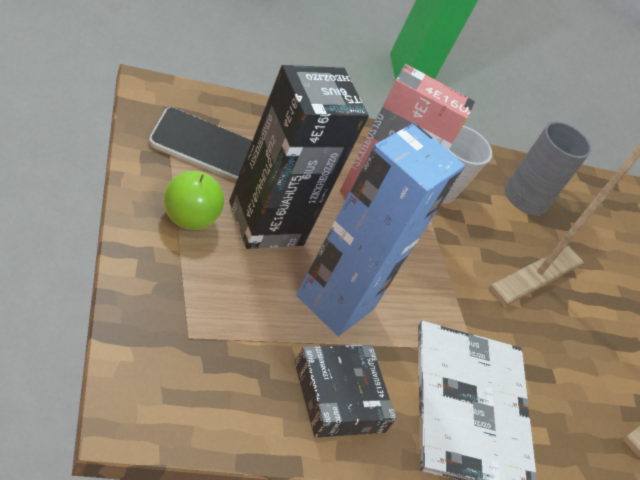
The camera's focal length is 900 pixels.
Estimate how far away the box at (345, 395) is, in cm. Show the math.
Actual size ≈ 9.0 cm
Endpoints: (333, 346), (356, 434)
Size in the image = sqrt((356 - 333)^2 + (434 - 346)^2) = 91 px
Depth = focal length * actual size / size in the image = 900 * 9.0 / 91 = 89.0 cm
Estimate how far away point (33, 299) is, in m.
1.895
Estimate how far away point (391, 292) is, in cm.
102.3
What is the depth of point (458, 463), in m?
0.889
